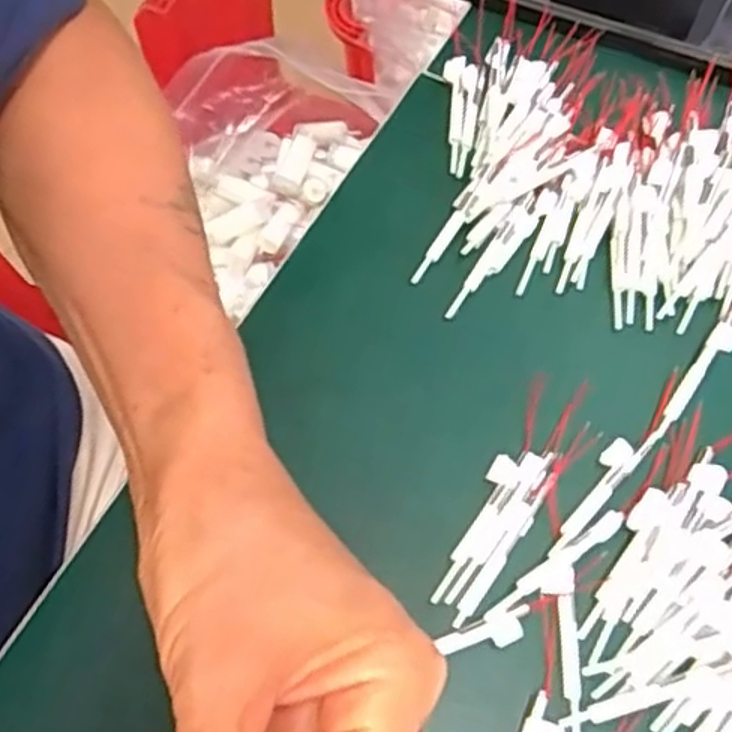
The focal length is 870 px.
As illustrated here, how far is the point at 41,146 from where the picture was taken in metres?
0.298

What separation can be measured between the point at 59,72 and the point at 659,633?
274 millimetres

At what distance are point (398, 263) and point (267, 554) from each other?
0.146m

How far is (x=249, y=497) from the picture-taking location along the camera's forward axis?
0.222 meters

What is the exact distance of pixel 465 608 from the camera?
10.97 inches

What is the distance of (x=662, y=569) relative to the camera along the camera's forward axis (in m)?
0.280

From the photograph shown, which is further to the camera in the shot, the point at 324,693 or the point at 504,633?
the point at 504,633

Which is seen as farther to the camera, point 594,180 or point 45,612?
point 594,180

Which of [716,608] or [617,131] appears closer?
[716,608]

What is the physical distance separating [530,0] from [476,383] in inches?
7.23

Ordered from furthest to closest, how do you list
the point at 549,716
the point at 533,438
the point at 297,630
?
the point at 533,438 → the point at 549,716 → the point at 297,630

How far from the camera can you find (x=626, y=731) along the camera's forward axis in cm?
26.3

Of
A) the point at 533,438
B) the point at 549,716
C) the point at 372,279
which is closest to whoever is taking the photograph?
the point at 549,716

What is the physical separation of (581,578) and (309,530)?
100mm

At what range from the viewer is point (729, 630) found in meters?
0.268

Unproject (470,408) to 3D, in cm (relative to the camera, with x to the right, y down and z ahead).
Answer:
(3.6, 1.5, 30.4)

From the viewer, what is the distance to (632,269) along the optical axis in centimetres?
32.5

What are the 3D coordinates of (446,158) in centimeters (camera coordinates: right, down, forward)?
(3.3, -8.5, 35.3)

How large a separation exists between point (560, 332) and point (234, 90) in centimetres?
43.4

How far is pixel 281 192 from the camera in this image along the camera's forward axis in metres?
0.706

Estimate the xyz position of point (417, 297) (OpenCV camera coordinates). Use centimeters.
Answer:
(1.9, -2.6, 32.5)

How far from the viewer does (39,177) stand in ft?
0.974
